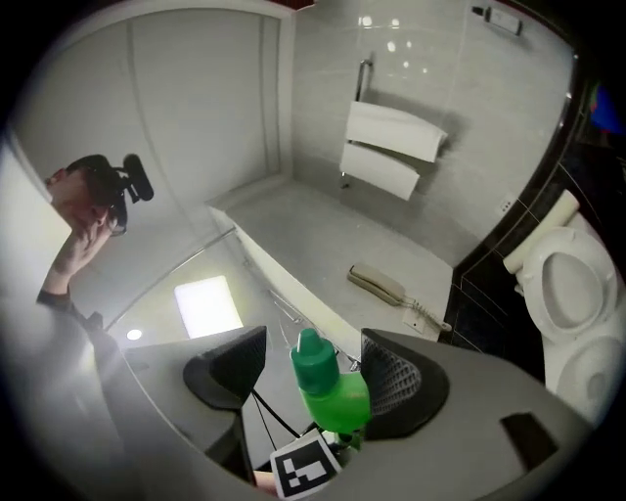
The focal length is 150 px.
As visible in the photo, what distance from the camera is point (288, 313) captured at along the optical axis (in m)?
0.950

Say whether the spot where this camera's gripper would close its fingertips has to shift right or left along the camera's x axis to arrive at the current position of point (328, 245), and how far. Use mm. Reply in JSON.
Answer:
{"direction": "right", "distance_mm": 65}

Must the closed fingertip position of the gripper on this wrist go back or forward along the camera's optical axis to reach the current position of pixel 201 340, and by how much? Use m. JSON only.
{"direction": "back", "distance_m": 0.051}

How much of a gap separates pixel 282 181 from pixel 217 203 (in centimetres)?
47.9

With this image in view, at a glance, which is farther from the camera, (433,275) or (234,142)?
(234,142)

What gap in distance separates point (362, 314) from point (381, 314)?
73 millimetres

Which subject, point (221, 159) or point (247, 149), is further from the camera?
point (247, 149)

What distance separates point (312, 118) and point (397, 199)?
0.650 metres

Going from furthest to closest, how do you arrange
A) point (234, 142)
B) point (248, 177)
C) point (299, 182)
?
point (299, 182)
point (248, 177)
point (234, 142)

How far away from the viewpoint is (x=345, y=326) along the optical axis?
485 mm

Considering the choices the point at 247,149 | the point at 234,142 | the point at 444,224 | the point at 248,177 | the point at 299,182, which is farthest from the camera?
the point at 299,182

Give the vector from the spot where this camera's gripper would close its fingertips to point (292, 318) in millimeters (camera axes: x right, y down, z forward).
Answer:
(-142, 394, 829)

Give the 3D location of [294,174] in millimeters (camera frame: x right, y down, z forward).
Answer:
(-154, -584, 1038)

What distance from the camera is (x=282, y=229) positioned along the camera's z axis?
71.7 centimetres

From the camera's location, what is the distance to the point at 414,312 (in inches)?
18.19

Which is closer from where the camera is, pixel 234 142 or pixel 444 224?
pixel 444 224

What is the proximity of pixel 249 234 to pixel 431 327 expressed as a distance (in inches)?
34.58

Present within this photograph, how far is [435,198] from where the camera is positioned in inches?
20.43

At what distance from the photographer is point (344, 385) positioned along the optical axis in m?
0.082

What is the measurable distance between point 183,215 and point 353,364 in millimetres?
1295

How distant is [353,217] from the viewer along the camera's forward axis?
2.627ft

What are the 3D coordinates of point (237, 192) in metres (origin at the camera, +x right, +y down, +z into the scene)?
(-0.500, -0.382, 0.846)

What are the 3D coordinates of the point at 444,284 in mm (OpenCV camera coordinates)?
(601, 151, 551)

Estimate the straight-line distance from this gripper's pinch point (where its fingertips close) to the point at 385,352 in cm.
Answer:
6.3

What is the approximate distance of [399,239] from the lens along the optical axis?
0.712m

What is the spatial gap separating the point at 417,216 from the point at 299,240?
58.1 centimetres

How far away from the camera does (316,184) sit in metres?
0.958
